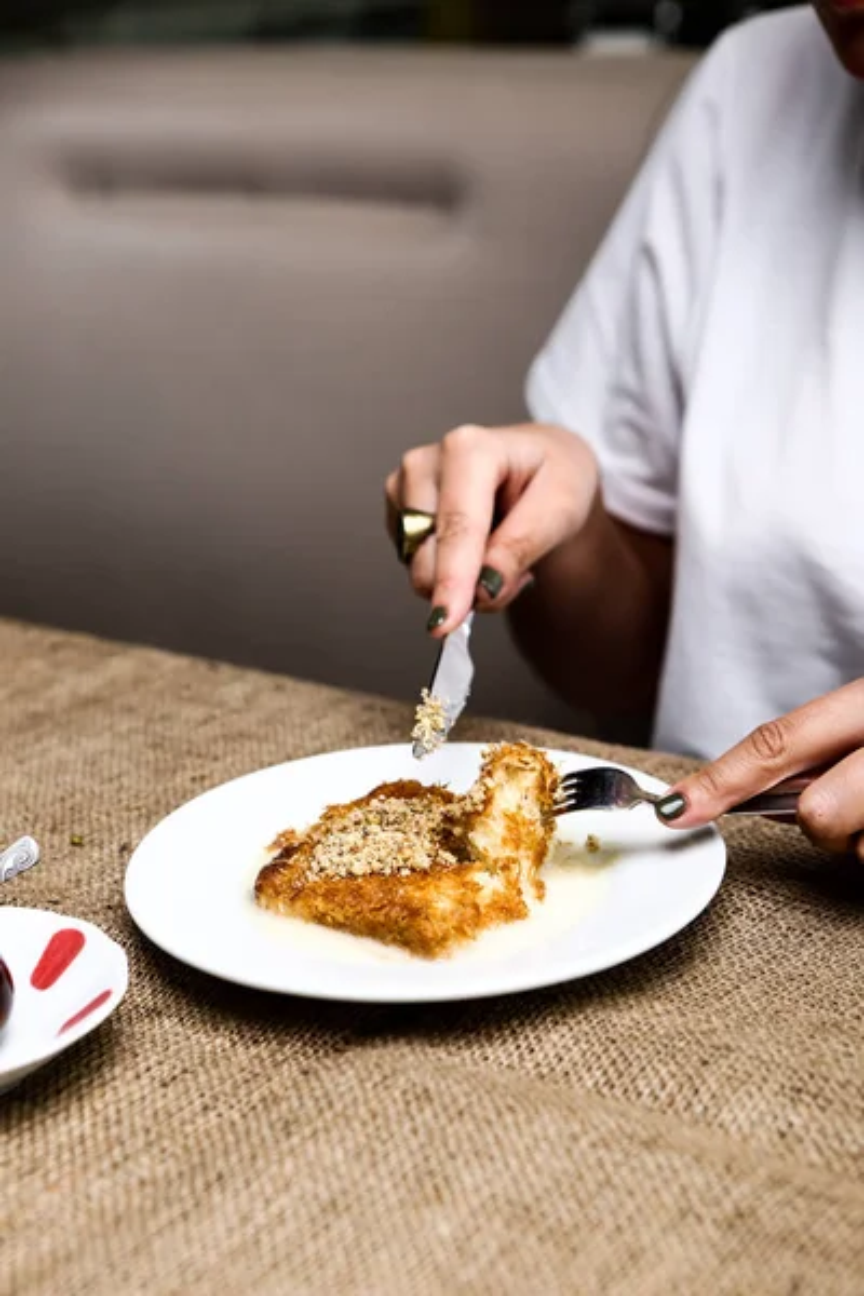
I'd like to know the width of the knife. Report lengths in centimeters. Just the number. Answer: 1.6
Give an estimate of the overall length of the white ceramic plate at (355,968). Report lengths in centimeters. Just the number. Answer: 21.0
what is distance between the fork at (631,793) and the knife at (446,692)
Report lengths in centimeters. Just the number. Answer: 10.5
